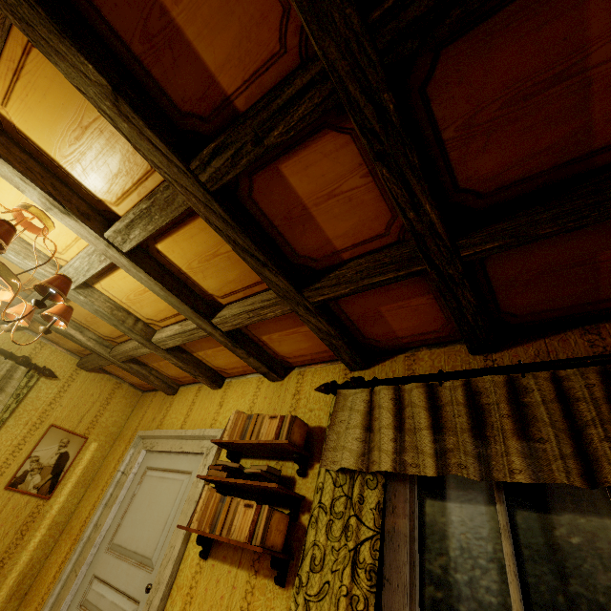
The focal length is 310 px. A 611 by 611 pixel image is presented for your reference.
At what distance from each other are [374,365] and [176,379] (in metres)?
2.50

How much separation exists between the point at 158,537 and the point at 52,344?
2.49 metres

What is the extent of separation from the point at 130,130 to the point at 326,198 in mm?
853

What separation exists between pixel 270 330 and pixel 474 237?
1555 millimetres

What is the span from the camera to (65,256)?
87.0 inches

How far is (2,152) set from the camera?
1.49m

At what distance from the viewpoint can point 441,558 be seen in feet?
4.69

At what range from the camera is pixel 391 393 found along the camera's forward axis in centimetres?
180

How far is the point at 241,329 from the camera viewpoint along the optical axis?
8.10 feet

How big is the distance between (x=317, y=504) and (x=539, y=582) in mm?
986

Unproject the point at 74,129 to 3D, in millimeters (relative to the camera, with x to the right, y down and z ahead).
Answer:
(-1077, -823, 1427)

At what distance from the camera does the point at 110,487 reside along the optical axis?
315 centimetres

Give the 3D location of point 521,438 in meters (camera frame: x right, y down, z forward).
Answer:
(0.94, 0.58, 1.32)

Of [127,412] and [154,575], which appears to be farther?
[127,412]

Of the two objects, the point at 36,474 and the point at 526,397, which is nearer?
the point at 526,397

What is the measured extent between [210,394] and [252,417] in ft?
3.68

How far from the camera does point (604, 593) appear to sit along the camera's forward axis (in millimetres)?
1114

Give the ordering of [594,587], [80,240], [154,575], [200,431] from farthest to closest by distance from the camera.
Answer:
1. [200,431]
2. [154,575]
3. [80,240]
4. [594,587]

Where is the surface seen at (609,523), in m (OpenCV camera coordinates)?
(1.20, 0.86, 1.21)

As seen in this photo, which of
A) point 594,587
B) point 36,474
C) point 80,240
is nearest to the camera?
point 594,587

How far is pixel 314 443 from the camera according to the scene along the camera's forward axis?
7.03ft

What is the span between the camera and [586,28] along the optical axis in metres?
0.86

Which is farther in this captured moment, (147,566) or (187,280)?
(147,566)
